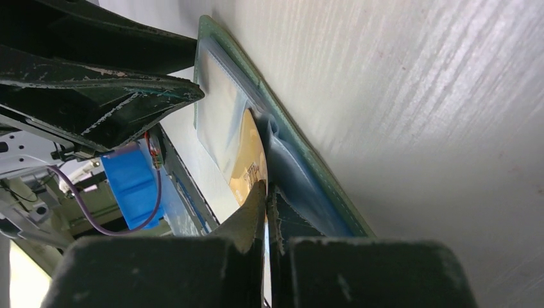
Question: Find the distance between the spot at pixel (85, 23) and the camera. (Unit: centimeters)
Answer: 15.6 cm

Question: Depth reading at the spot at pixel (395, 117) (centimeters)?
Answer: 8.2 cm

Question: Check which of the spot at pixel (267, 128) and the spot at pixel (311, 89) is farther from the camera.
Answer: The spot at pixel (267, 128)

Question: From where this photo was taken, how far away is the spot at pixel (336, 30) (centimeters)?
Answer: 8.9 cm

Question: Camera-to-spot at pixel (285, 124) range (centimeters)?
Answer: 12.7 cm

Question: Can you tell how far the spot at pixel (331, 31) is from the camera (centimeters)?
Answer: 9.1 cm

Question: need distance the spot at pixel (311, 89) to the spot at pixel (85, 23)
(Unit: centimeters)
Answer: 14.0 cm

